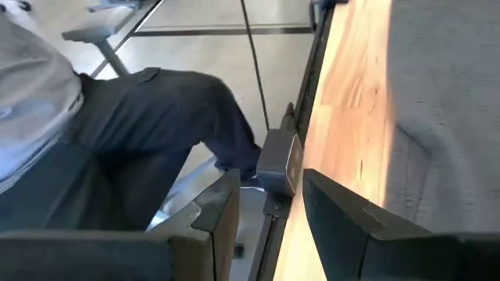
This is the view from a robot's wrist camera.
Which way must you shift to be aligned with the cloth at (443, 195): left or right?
right
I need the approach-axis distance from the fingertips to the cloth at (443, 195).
3.3 in
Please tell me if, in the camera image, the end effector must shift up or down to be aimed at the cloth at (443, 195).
down
